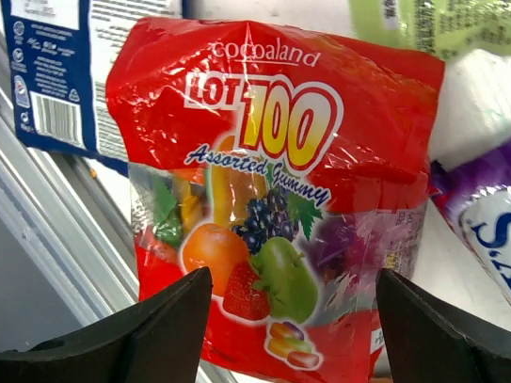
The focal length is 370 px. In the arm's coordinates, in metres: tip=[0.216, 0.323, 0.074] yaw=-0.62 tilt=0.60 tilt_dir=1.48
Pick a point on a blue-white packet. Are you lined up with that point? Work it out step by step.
Blue-white packet: at (54, 75)
Where the gripper would land if lowered straight down: (293, 276)
Gap right in the picture: about -0.170 m
Gap up in the picture: about 0.079 m
Picture right, in the arm's axes = (cos(yaw), sin(yaw)) = (cos(-0.62), sin(-0.62)) = (0.814, -0.581)
Picture up, in the arm's axes = (-sin(yaw), cos(yaw)) = (0.581, 0.814)
Move = gap right * picture right + gap up * picture up = -0.170 * (0.814, -0.581) + 0.079 * (0.581, 0.814) = (-0.092, 0.163) m
Target = tip + move = (0.216, 0.323) + (-0.092, 0.163) = (0.124, 0.486) m
Length of the move = sqrt((-0.092)^2 + 0.163^2) = 0.187 m
Lined up (within 0.02 m)? 0.187 >= 0.02, so no
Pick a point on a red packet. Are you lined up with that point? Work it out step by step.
Red packet: at (270, 188)
Where the gripper would land if lowered straight down: (293, 276)
Gap right in the picture: about -0.010 m
Gap up in the picture: about 0.035 m
Picture right, in the arm's axes = (cos(yaw), sin(yaw)) = (cos(-0.62), sin(-0.62)) = (0.814, -0.581)
Picture up, in the arm's axes = (-sin(yaw), cos(yaw)) = (0.581, 0.814)
Move = gap right * picture right + gap up * picture up = -0.010 * (0.814, -0.581) + 0.035 * (0.581, 0.814) = (0.012, 0.034) m
Target = tip + move = (0.216, 0.323) + (0.012, 0.034) = (0.228, 0.357) m
Length of the move = sqrt(0.012^2 + 0.034^2) = 0.036 m
Lined up (within 0.02 m)? 0.036 >= 0.02, so no
